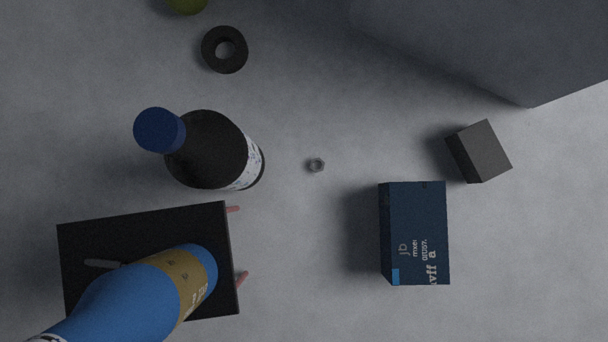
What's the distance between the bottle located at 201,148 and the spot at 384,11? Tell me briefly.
306 mm or so.
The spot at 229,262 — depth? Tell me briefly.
Looks like 397 mm.
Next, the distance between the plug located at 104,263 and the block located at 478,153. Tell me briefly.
449 mm
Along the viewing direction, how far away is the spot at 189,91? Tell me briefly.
It's 570 mm away.
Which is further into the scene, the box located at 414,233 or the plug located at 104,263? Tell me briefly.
It would be the box.
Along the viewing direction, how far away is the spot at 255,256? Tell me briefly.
Looks like 554 mm.
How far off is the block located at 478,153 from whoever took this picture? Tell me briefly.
It's 507 mm away.
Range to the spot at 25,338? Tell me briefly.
Maybe 553 mm.
